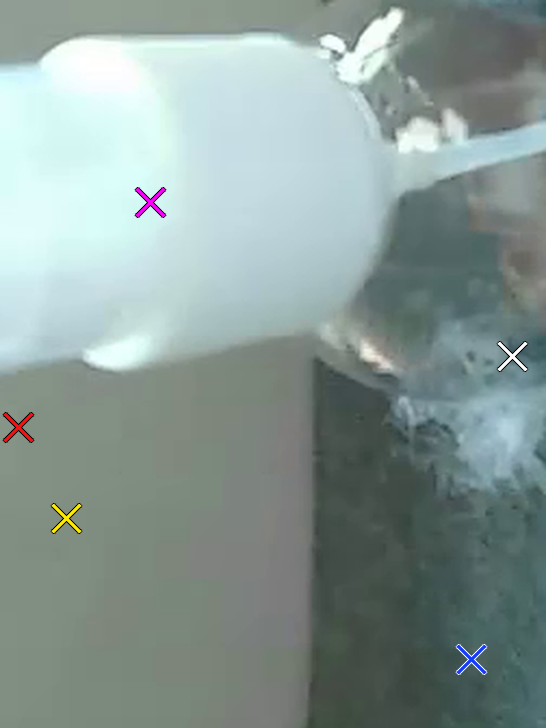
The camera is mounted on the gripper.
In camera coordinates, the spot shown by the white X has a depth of 10 cm.
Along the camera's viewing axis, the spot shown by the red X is 40 cm out.
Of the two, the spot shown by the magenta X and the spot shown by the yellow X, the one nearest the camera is the spot shown by the magenta X.
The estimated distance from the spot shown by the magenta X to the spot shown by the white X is 5 cm.
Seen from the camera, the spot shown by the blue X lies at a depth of 41 cm.
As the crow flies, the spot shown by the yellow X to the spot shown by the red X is 5 cm.
